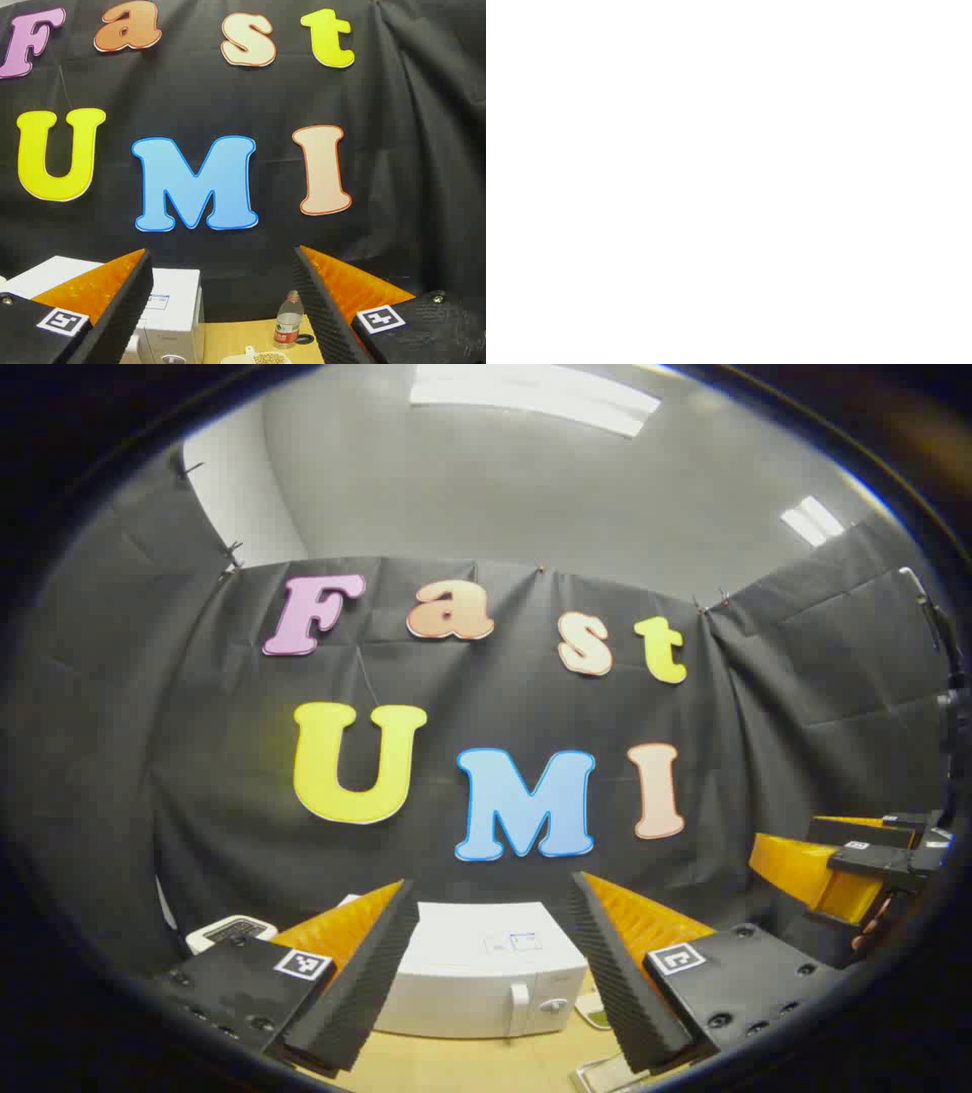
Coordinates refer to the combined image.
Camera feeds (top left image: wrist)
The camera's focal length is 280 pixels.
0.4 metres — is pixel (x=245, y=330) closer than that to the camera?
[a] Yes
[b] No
[b]
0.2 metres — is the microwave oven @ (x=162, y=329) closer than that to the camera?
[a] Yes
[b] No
[b]
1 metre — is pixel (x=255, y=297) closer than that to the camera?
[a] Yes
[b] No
[a]
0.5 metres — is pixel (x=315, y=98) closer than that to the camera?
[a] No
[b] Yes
[a]
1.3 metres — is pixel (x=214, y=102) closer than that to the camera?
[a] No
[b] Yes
[b]
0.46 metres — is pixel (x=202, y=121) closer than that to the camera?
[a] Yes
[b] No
[b]
